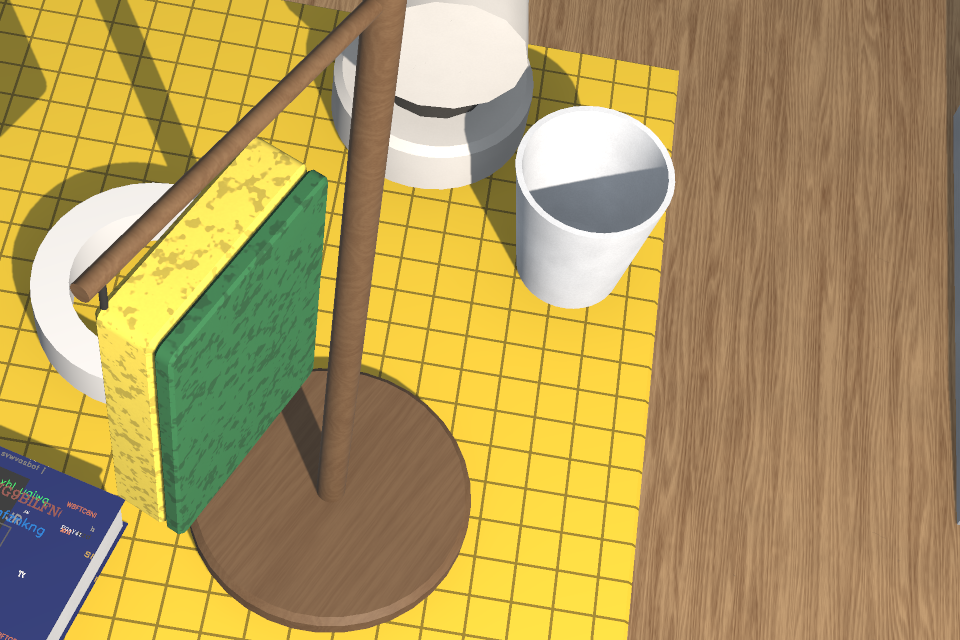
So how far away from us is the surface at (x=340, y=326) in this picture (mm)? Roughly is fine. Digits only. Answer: 676
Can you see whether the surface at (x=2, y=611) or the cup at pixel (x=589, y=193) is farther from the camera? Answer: cup at pixel (x=589, y=193)
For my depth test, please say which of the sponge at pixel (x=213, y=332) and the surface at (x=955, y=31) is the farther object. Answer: surface at (x=955, y=31)
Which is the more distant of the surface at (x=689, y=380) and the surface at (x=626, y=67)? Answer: surface at (x=689, y=380)
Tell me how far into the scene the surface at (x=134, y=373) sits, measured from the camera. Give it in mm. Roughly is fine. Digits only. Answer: 477
